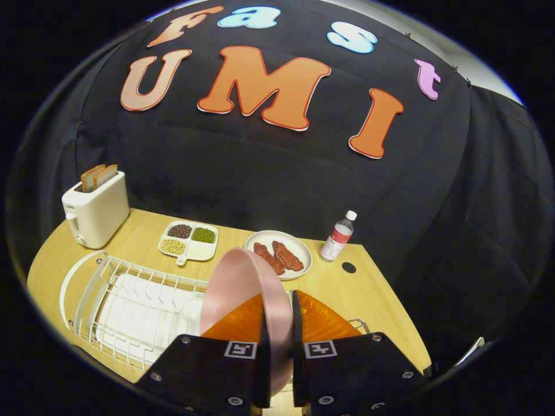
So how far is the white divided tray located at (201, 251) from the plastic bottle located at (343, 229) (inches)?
14.9

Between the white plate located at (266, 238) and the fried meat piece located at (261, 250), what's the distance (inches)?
2.7

